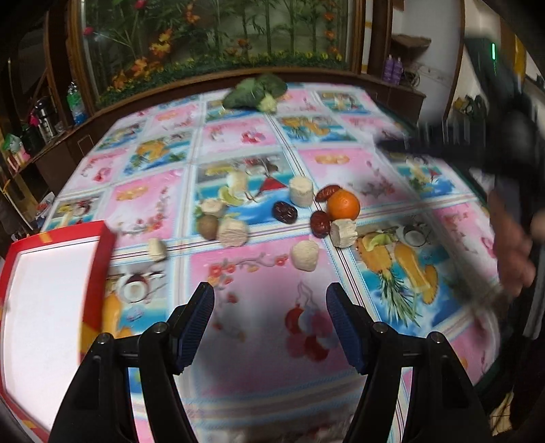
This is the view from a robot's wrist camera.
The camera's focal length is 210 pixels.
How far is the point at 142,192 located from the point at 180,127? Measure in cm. 21.7 cm.
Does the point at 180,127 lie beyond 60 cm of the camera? No.
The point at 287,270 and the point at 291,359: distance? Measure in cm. 7.5 cm.
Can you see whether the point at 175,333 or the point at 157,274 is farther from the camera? The point at 157,274.
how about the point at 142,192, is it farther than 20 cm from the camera Yes.
